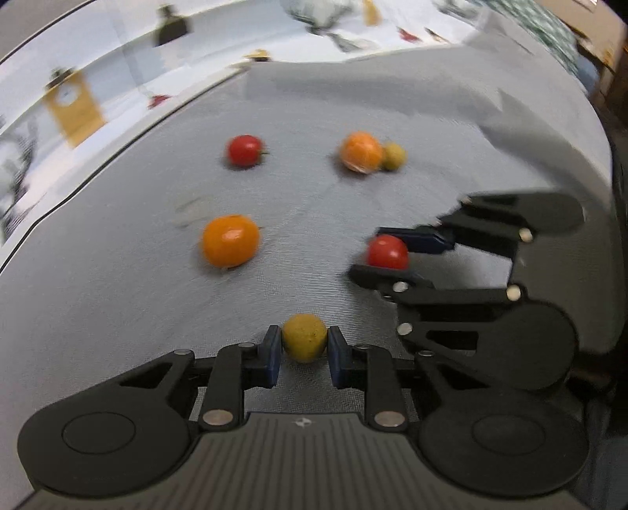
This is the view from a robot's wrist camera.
> How wide must the gripper open to fit around the orange fruit seen at (230, 241)? (Unit: metres)
0.039
> Work out which of the orange fruit seen at (230, 241) and the small yellow-green fruit seen at (304, 332) is closer to the camera.
small yellow-green fruit
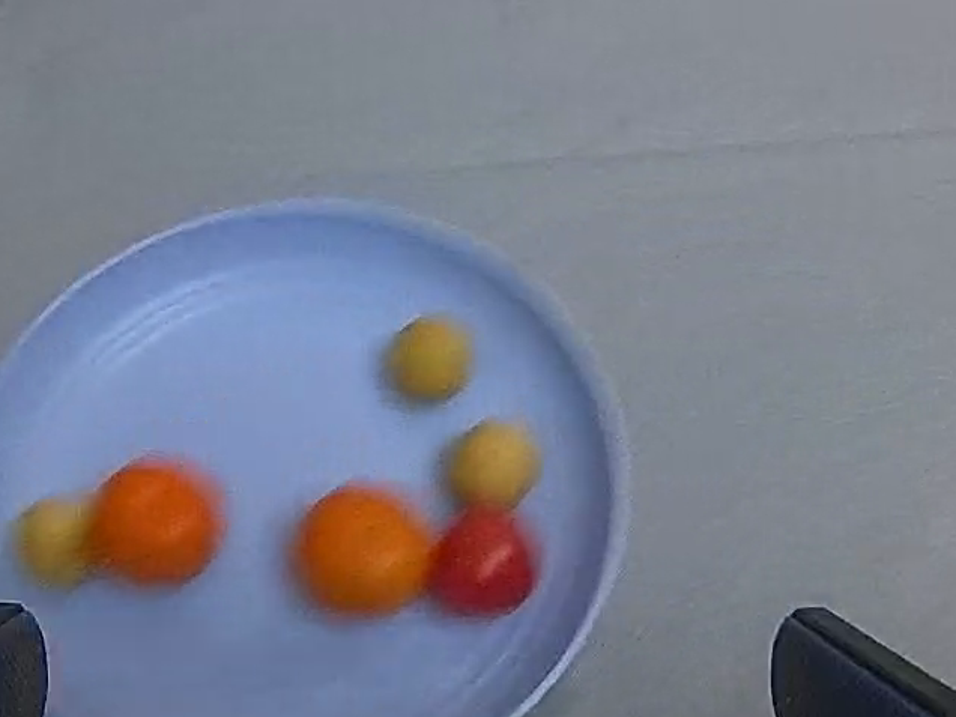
> How wide must the gripper open to fit around the red tomato seen at (486, 565)? (Unit: metres)
0.029
> Work out which of the light blue plate seen at (226, 341) and the red tomato seen at (486, 565) is closer to the camera.
red tomato
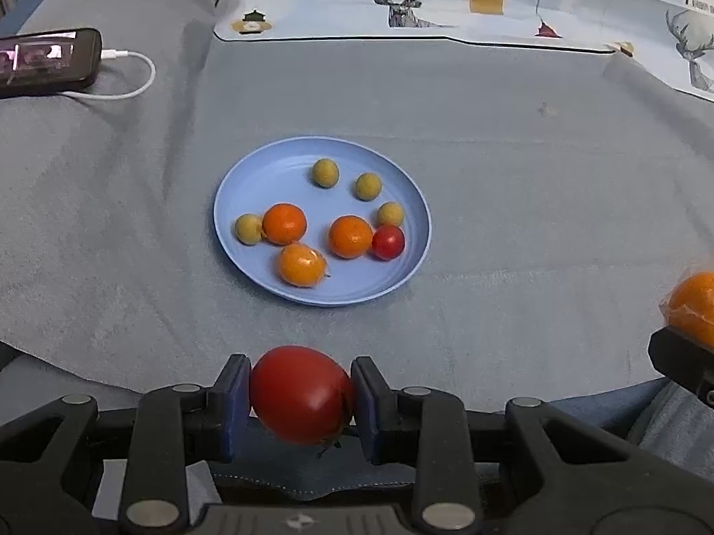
> Work out which of the phone seen at (41, 63) and the small red tomato seen at (387, 243) is closer to the camera.
phone
